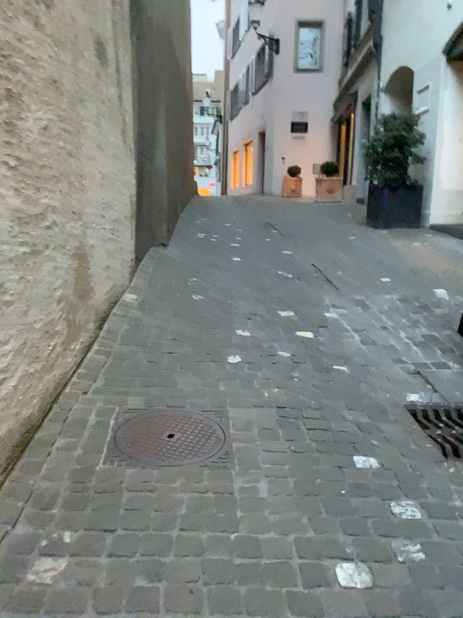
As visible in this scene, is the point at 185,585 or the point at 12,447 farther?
the point at 12,447

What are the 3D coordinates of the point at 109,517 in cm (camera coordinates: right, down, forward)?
(-40, 68, 188)

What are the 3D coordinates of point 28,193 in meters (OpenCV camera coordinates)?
(-0.76, -0.43, 2.11)

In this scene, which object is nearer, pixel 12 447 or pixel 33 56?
pixel 12 447

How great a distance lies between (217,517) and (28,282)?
1.09 m

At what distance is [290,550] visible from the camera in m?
1.78

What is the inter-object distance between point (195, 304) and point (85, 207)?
1394 mm

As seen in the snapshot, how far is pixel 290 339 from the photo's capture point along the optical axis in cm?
365

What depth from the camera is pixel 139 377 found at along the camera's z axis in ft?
9.79

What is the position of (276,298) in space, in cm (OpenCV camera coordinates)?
(36, -8, 450)

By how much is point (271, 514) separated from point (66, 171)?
174 centimetres

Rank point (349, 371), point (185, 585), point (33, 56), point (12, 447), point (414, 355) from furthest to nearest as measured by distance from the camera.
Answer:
point (414, 355)
point (349, 371)
point (33, 56)
point (12, 447)
point (185, 585)

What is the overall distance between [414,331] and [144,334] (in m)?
1.80

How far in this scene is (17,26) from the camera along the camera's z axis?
2.01 metres

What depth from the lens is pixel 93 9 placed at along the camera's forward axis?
3.30m

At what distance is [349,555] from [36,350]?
1351mm

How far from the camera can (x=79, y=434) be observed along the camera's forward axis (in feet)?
7.80

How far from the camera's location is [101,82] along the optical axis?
359cm

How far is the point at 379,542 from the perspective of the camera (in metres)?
1.84

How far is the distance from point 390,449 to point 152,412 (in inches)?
41.6

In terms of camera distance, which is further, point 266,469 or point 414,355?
point 414,355

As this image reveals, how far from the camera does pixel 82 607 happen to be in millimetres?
1521

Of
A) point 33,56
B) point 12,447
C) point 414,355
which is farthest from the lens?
point 414,355
